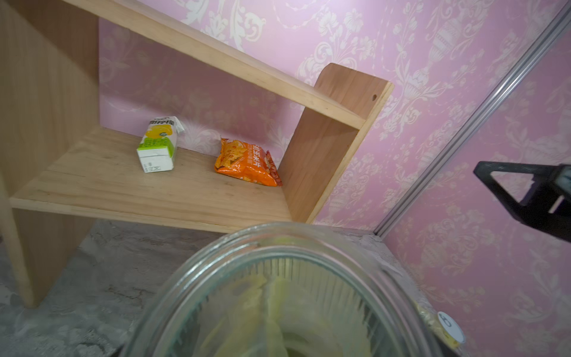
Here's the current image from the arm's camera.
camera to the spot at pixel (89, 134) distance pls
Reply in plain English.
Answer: The distance between the lens and the spot at pixel (89, 134) is 349 mm.
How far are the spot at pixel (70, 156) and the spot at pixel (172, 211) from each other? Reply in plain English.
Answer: distance from the spot at pixel (70, 156) to the spot at pixel (172, 211) is roughly 171 mm
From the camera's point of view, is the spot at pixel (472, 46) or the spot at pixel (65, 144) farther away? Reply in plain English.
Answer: Between the spot at pixel (472, 46) and the spot at pixel (65, 144), the one that lies farther from the camera is the spot at pixel (472, 46).
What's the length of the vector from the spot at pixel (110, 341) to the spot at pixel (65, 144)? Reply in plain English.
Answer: The real-world distance between the spot at pixel (110, 341) and the spot at pixel (65, 144) is approximately 295 mm.
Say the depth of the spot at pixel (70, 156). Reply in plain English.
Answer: The camera sees the spot at pixel (70, 156) at a depth of 298 mm.
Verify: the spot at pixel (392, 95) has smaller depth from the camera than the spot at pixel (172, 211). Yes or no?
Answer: no
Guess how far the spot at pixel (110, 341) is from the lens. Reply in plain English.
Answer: The estimated depth of the spot at pixel (110, 341) from the camera is 320 mm.
